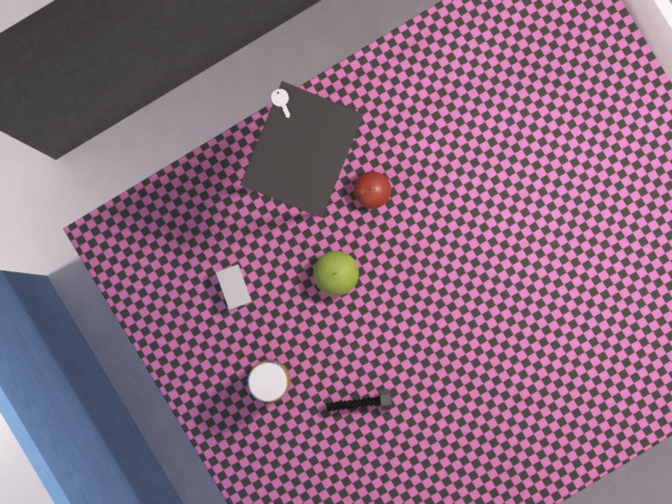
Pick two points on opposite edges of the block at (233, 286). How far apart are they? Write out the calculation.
True size ≈ 6.7 cm
Edges: (227, 268), (240, 305)
Apparent size = √((240 - 227)² + (305 - 268)²) = 39 px
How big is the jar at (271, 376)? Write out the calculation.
True size ≈ 7.1 cm
Edges: (253, 396), (283, 365)
Apparent size = √((283 - 253)² + (396 - 365)²) = 43 px
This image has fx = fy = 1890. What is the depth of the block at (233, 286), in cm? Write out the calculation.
Depth = focal length · true size / apparent size = 1890 · 6.7 / 39 = 324.7 cm
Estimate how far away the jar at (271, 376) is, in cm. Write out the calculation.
Depth = focal length · true size / apparent size = 1890 · 7.1 / 43 = 312.1 cm
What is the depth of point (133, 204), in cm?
326.9
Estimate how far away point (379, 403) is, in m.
3.235
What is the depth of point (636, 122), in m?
3.269
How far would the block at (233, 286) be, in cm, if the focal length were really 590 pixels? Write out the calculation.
Depth = focal length · true size / apparent size = 590 · 6.7 / 39 = 101.4 cm
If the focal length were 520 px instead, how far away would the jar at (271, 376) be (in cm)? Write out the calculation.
Depth = focal length · true size / apparent size = 520 · 7.1 / 43 = 85.9 cm
